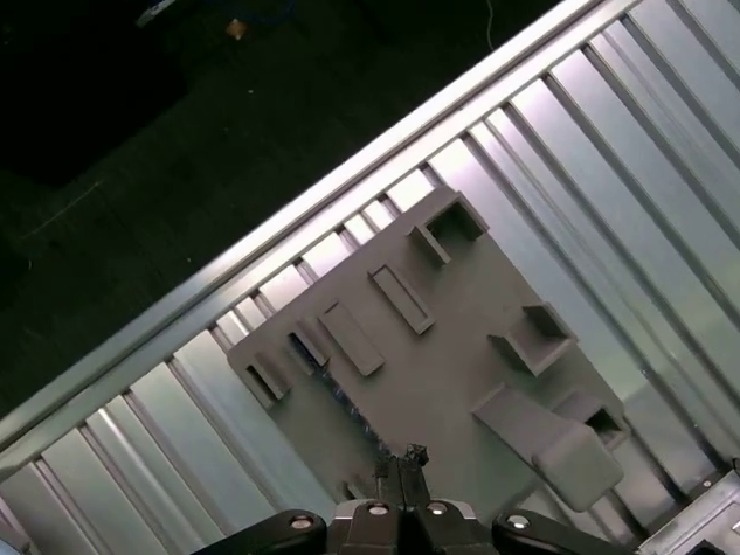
The depth offset of the spot at pixel (83, 297) relative to the spot at pixel (308, 361) is 829 mm.
Behind the spot at pixel (562, 375), at a greater camera distance, sits the spot at pixel (200, 92), by 849 mm.
The z-distance from the camera to the spot at pixel (262, 83) is 1194 mm.
The vector from the spot at pixel (528, 288) to the spot at pixel (562, 375) has a length of 69 mm.
